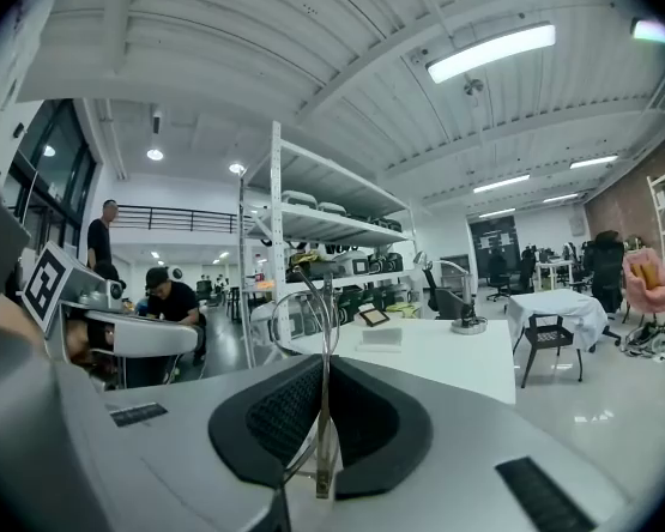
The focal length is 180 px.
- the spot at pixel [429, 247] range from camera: 4.88 m
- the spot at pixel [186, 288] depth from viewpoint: 1.37 m
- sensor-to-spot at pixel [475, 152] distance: 2.33 m
